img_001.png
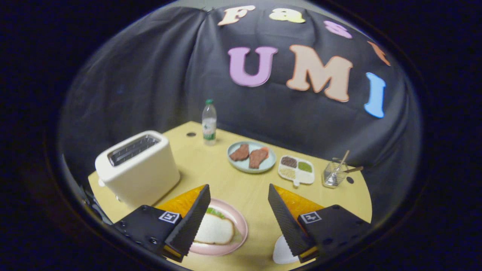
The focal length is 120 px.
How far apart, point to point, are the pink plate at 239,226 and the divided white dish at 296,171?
331 millimetres
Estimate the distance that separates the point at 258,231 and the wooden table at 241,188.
172 millimetres
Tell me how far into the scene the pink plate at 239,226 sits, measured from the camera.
225 millimetres
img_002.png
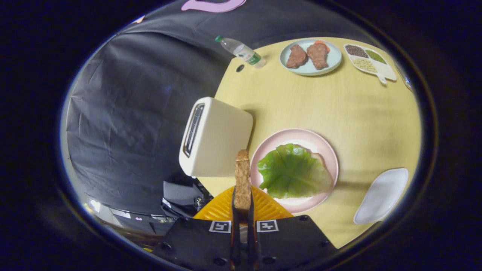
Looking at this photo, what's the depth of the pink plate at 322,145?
207 millimetres
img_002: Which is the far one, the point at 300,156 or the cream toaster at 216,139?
The cream toaster at 216,139
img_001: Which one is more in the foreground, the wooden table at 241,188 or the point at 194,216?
The point at 194,216
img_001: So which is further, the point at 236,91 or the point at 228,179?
The point at 236,91
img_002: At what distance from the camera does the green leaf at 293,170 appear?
239 millimetres
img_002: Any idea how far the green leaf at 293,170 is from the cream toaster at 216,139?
194 millimetres
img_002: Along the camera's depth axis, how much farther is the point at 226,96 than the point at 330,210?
365 millimetres
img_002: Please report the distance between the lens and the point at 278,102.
327 millimetres
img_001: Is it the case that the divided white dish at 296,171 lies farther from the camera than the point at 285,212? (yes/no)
Yes
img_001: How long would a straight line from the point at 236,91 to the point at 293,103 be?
345 millimetres
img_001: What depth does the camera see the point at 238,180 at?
401 millimetres
